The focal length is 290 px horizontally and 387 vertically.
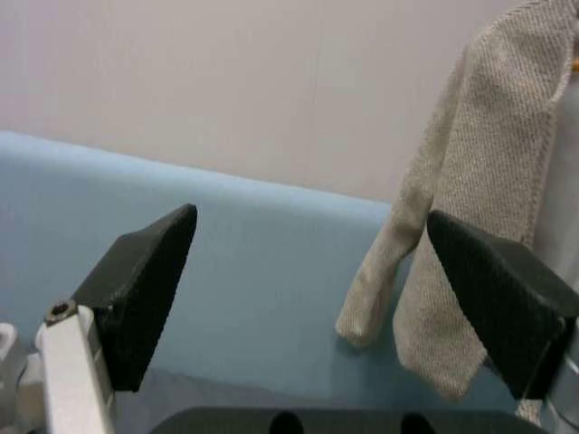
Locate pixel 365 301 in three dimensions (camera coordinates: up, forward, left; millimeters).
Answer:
(-80, 378, -101)

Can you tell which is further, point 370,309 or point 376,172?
point 376,172

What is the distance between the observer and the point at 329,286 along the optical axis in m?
0.394

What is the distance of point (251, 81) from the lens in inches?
29.40

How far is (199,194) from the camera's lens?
37.9 cm

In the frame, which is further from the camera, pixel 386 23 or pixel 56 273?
pixel 386 23

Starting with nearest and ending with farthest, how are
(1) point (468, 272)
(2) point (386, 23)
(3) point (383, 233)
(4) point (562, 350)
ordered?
(4) point (562, 350), (1) point (468, 272), (3) point (383, 233), (2) point (386, 23)

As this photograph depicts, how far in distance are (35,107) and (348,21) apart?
2.683 feet

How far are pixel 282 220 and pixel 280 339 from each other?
4.99 inches

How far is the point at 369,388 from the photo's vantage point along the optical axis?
0.424m

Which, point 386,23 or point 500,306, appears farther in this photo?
point 386,23

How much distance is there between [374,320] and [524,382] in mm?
318

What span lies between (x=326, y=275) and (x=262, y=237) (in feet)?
0.303

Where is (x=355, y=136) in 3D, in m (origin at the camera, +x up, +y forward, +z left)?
(0.164, 0.786, -0.185)

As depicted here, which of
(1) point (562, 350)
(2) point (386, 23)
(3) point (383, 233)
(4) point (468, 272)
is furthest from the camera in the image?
(2) point (386, 23)

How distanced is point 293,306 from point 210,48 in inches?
22.06

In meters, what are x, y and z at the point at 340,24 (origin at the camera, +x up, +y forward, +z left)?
(0.366, 0.736, -0.135)

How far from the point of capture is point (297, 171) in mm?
791

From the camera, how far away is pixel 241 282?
1.284 ft

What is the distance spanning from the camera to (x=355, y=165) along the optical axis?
2.615ft

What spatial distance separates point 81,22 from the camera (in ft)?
2.315

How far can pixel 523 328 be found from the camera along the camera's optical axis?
7.8cm

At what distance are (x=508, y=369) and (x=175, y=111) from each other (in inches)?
30.94
